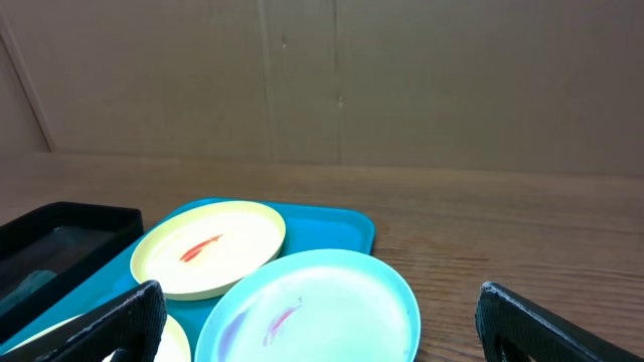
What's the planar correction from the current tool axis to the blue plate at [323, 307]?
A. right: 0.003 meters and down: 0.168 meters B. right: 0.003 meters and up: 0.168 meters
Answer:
A
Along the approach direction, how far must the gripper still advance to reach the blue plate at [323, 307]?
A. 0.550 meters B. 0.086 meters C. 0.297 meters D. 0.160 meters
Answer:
D
